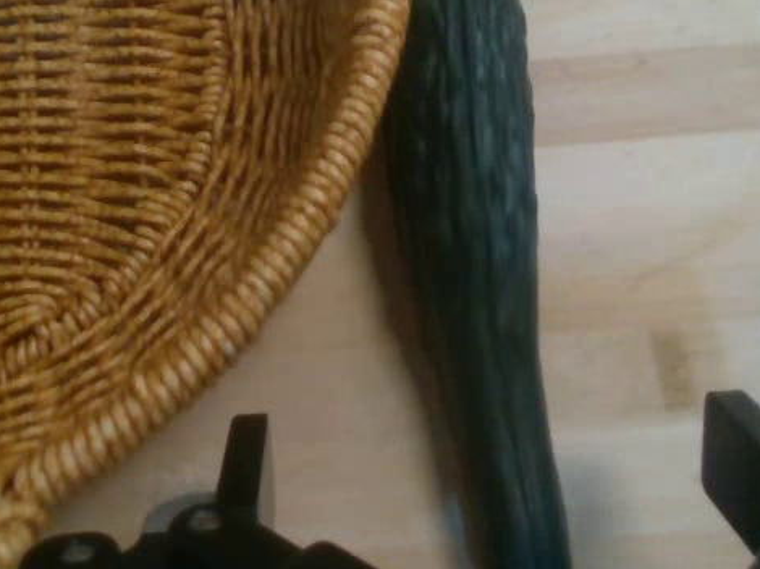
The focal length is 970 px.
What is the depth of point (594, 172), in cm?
24.5
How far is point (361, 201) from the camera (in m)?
0.246
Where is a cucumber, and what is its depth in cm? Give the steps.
Location: (481, 256)
Opposite edges: (400, 242), (535, 231)
Span in the image = sqrt((535 - 400)^2 + (242 - 231)^2) = 135 px
True span ≈ 3.1 cm
Depth = focal length * true span / span in the image = 970 * 3.1 / 135 = 22.3 cm
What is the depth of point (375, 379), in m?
0.234
